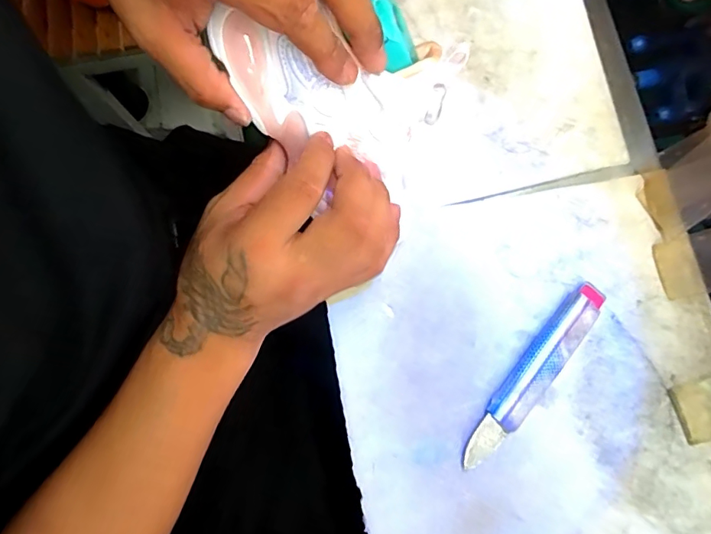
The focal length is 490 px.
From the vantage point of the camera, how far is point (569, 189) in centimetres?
40.1

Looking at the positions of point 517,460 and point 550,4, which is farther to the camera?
point 550,4

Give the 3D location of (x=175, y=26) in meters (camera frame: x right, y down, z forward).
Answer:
(-0.089, -0.119, 0.242)

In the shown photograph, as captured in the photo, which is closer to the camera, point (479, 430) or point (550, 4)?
point (479, 430)

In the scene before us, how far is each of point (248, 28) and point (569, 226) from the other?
0.932 feet

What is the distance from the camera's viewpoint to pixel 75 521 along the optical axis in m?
0.283

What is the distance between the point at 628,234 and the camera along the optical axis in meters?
0.395

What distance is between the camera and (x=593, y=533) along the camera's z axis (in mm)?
351

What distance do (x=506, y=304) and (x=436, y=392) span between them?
0.088 metres

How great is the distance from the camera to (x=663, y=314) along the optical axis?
1.252ft

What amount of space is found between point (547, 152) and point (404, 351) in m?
0.205

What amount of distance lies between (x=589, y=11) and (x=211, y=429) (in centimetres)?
46.8

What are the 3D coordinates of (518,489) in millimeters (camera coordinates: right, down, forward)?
(119, 162, 357)

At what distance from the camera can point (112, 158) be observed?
12.76 inches

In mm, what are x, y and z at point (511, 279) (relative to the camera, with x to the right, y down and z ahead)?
(124, 10, 390)

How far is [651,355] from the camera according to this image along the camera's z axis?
37.6cm

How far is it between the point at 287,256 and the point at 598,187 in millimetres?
281

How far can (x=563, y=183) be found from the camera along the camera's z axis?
40.3cm

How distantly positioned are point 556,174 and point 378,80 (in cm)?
20.5

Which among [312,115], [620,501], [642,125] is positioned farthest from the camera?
[642,125]

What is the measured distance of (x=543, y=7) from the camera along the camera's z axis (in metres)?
0.440

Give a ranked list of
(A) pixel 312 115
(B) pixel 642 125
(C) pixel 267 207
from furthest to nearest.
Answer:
(B) pixel 642 125 > (A) pixel 312 115 > (C) pixel 267 207

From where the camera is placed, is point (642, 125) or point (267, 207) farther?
point (642, 125)
